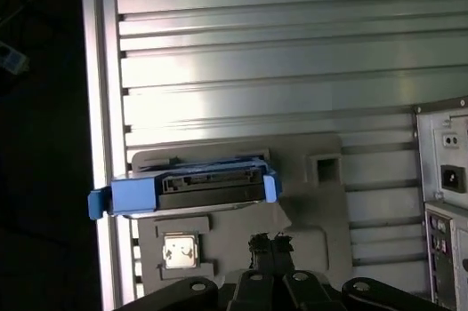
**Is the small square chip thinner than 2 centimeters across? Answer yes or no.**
No

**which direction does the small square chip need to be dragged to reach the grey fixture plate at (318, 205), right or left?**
right

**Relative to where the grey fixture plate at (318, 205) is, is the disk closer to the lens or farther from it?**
closer

